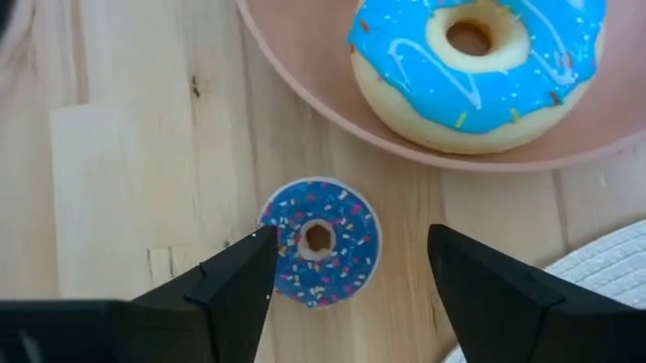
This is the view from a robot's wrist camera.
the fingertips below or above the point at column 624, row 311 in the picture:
above
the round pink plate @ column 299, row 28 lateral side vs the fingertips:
left
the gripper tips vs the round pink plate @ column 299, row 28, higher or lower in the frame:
lower
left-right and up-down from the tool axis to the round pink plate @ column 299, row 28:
left 0.8 inches; up 2.7 inches
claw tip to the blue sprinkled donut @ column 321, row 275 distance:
0.7 inches
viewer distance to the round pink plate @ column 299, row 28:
5.1 inches
